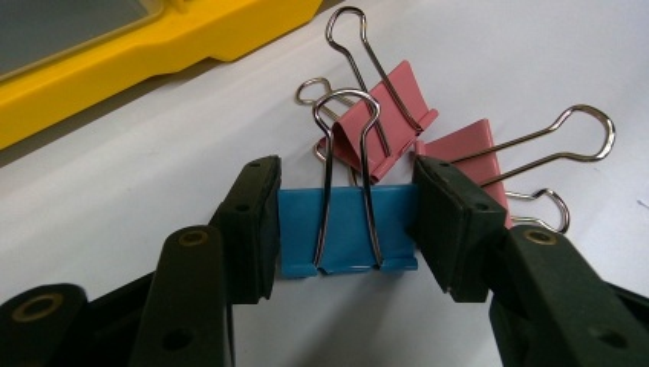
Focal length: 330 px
Input: depth from camera for the blue binder clip @ x=348, y=230
A) 0.025 m B) 0.047 m C) 0.092 m
Output: C)
Input: From the camera, how far is the point at x=332, y=69?
A) 0.304 m B) 0.152 m
Output: B)
Input: Please give distance of the point at x=332, y=69 from the blue binder clip @ x=348, y=230.
A) 0.089 m B) 0.046 m C) 0.172 m D) 0.333 m
Output: A)
